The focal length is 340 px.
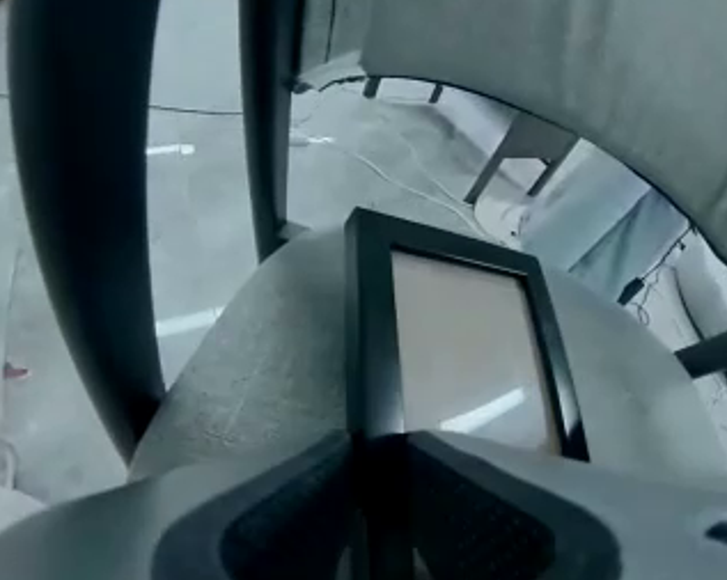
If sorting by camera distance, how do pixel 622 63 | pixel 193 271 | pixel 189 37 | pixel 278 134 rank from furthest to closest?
pixel 189 37, pixel 193 271, pixel 622 63, pixel 278 134

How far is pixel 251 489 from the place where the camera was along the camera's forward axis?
66mm

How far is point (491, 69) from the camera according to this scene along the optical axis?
241 mm

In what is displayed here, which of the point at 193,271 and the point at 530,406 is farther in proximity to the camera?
the point at 193,271

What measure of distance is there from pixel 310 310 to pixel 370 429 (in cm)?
8.7

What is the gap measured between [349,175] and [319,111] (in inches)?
16.12

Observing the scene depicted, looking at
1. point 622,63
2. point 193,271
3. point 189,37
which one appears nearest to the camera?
point 622,63

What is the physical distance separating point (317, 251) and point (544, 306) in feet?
0.443

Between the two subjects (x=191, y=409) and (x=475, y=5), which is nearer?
(x=191, y=409)

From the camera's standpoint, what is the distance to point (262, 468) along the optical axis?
7.4 centimetres

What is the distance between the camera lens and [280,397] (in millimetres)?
150

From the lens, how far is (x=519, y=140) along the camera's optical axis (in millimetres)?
960

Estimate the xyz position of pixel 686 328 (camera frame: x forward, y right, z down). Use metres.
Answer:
(1.087, 1.298, 0.178)

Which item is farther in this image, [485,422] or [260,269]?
[260,269]

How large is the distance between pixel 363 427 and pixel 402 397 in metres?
0.018

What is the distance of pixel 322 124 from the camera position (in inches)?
45.81

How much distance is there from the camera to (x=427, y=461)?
0.287 feet

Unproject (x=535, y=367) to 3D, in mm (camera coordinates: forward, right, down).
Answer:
(138, 73, 34)

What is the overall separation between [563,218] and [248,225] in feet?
2.614

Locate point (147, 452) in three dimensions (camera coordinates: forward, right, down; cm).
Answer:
(12.6, -9.0, 6.9)

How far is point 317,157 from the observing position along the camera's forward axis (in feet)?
3.388

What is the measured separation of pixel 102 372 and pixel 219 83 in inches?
56.00

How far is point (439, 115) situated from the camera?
1525mm
